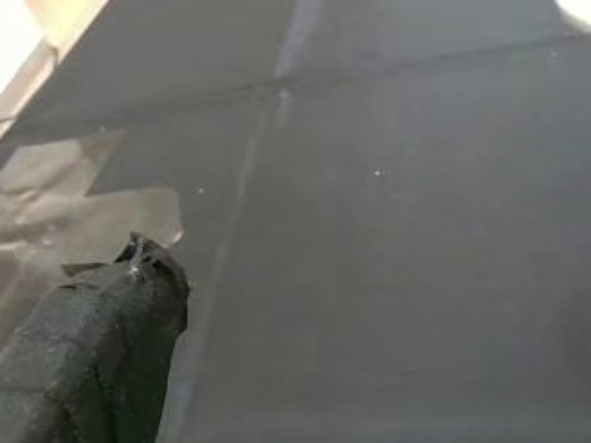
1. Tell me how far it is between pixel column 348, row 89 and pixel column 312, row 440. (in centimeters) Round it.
They're about 20 cm apart.
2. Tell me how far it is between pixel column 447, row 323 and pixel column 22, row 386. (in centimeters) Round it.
They're about 19 cm apart.
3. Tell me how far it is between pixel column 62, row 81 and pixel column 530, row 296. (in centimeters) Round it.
They're about 34 cm apart.
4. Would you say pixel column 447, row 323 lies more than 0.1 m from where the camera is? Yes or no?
Yes.
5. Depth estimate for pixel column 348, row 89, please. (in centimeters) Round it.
Looks like 37 cm.
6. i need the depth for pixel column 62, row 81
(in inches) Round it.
About 19 in from the camera.
